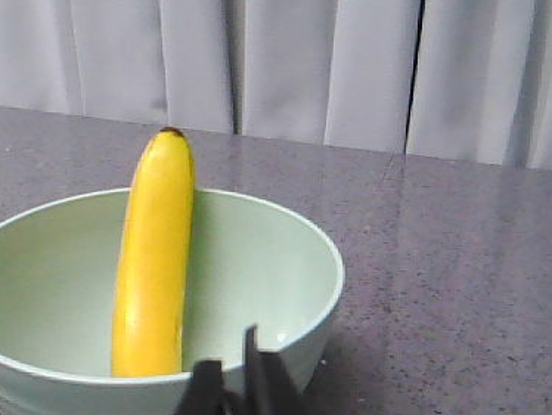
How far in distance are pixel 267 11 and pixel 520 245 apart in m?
0.366

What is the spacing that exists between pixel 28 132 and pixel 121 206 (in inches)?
17.71

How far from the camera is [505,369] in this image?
46.0cm

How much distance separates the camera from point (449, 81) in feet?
2.538

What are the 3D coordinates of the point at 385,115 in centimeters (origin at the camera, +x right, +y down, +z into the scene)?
(12.0, -10.0, 80.6)

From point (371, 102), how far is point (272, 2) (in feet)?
0.500

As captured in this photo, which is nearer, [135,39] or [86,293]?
[86,293]

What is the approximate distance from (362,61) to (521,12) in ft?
0.524

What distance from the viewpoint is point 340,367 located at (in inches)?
17.97

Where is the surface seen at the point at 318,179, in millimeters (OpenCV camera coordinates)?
(42, -28, 742)

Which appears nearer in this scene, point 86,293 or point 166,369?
point 166,369

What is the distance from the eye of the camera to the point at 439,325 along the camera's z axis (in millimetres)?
503

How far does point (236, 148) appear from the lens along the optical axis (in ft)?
2.683

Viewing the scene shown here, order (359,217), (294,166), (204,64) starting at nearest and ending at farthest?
(359,217)
(294,166)
(204,64)

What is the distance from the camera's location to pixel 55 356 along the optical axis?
1.354 feet

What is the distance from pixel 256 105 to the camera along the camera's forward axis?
2.769ft

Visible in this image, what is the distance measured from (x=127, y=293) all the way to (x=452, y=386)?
0.663 feet

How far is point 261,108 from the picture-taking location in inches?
33.23

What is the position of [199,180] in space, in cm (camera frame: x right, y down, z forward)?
(-7.7, -2.7, 72.8)

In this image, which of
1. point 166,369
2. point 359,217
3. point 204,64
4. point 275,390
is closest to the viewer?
point 275,390

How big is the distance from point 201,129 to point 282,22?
0.531 feet

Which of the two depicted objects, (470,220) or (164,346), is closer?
(164,346)

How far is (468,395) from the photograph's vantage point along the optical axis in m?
0.436
